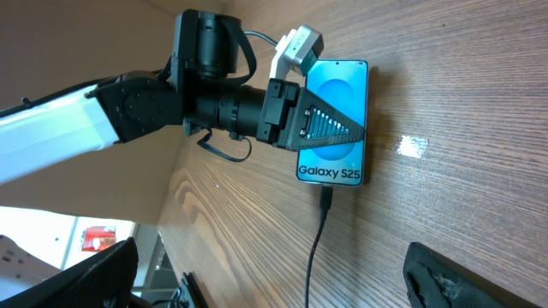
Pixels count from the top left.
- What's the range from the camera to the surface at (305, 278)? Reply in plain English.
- Seen from the camera, the surface at (305, 278) lies at a depth of 32.4 centimetres.
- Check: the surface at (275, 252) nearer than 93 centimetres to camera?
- yes
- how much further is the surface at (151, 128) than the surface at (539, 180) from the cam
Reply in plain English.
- The range offset of the surface at (151, 128) beyond the surface at (539, 180) is 10.2 centimetres.
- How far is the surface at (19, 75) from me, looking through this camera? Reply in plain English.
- The distance from the camera to the surface at (19, 75) comes out to 69.8 centimetres.
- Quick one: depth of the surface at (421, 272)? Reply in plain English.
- The camera sees the surface at (421, 272) at a depth of 8.5 centimetres.
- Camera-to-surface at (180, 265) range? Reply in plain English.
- From the viewpoint of this photo, the surface at (180, 265) is 66.3 centimetres away.
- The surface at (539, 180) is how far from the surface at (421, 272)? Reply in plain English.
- The direct distance between the surface at (421, 272) and the surface at (539, 180) works out to 15.8 centimetres.
